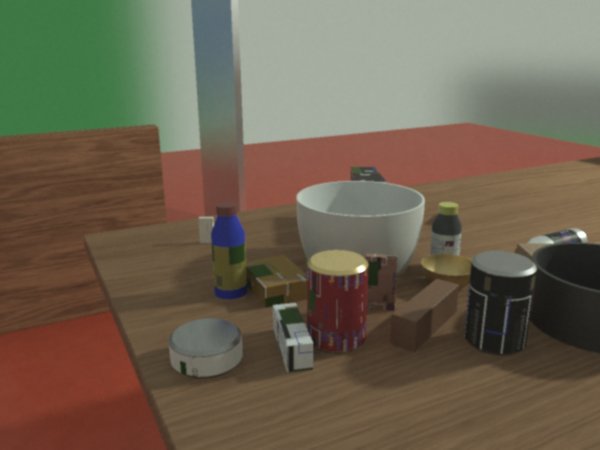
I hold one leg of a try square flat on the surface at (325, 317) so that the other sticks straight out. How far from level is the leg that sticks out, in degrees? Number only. 0
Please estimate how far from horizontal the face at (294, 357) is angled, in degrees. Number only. 90
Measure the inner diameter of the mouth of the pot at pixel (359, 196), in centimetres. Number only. 19.9
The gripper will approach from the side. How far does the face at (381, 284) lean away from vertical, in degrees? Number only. 0
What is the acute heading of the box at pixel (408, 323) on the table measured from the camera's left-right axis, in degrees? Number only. 53
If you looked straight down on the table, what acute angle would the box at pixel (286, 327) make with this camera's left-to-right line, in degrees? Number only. 78
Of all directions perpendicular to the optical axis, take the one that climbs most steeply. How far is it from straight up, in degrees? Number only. 19
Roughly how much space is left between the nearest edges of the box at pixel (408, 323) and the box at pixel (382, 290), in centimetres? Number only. 3.8
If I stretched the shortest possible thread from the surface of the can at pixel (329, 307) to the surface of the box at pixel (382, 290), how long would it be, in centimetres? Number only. 5.9
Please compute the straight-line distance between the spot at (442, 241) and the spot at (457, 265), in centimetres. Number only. 4.5
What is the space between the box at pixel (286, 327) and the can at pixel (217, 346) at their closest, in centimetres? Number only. 4.7
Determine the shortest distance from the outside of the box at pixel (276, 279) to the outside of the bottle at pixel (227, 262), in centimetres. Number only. 0.5
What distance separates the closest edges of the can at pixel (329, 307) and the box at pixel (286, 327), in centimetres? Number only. 0.7
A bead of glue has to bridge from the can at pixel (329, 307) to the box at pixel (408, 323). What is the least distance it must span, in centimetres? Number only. 3.1
